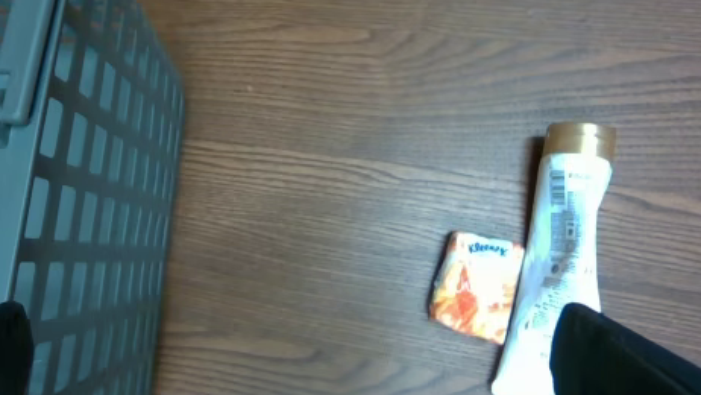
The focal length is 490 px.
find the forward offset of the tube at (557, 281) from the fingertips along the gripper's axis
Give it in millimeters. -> 206 millimeters
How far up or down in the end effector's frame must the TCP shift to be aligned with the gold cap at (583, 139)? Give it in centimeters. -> down: 7.4 centimeters
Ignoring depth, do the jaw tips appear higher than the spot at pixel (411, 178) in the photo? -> no
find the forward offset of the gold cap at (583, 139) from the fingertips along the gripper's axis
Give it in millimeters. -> 257 millimeters
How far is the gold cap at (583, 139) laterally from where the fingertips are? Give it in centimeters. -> right: 21.8 centimeters
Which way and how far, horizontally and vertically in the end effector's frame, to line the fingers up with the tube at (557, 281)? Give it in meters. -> right: 0.196 meters, down: 0.163 meters
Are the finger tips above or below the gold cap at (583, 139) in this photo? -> below
